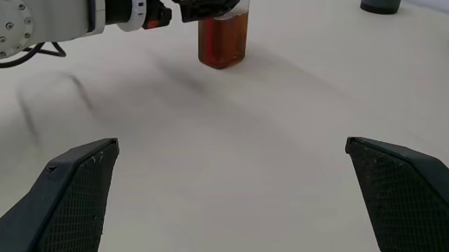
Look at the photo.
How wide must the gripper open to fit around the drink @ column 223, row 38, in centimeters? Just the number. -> 5.7
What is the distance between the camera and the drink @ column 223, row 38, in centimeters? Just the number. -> 39.3
